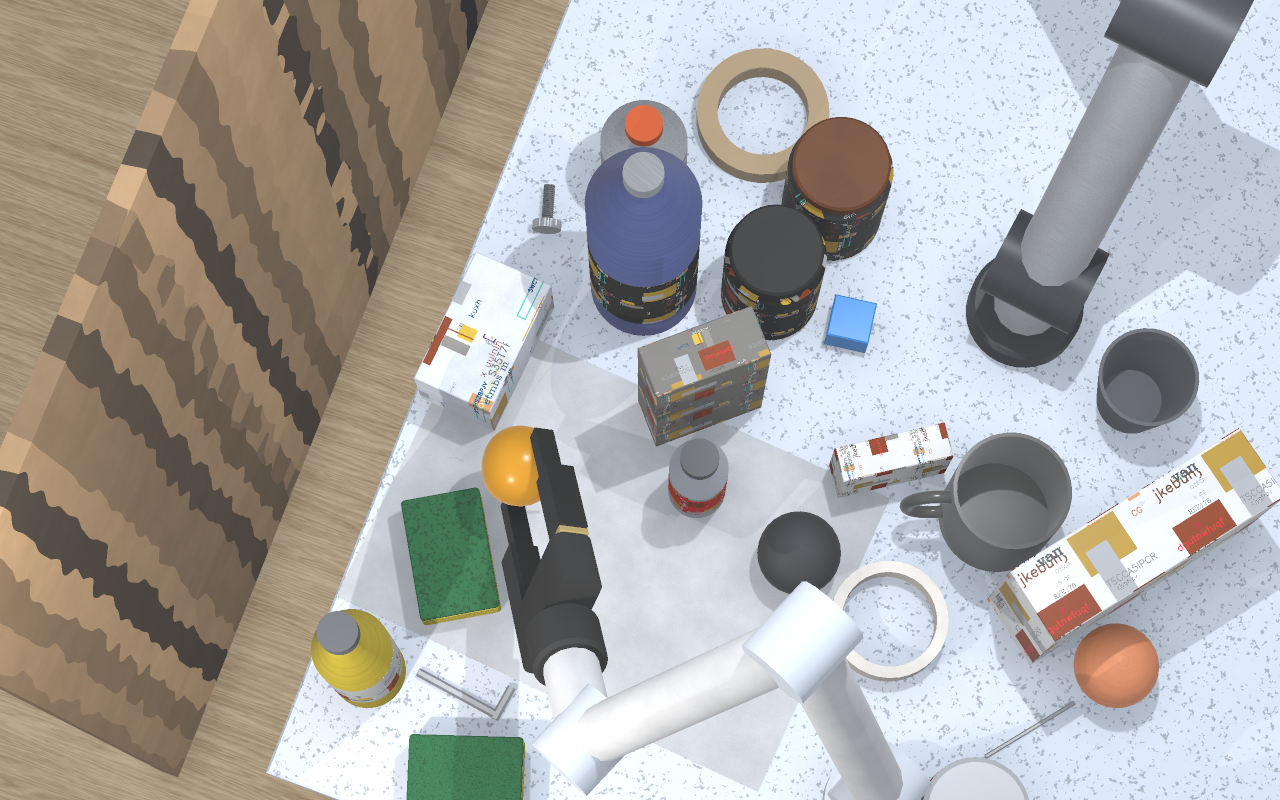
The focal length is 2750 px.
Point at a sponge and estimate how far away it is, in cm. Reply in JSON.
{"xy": [450, 556], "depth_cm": 219.7}
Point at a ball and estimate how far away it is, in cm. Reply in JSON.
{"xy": [1116, 665], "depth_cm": 214.5}
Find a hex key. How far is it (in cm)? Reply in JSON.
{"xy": [467, 697], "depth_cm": 220.0}
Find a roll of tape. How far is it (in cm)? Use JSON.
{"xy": [933, 601], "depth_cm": 219.8}
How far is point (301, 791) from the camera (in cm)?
300.3
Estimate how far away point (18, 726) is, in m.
3.019
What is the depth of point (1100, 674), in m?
2.149
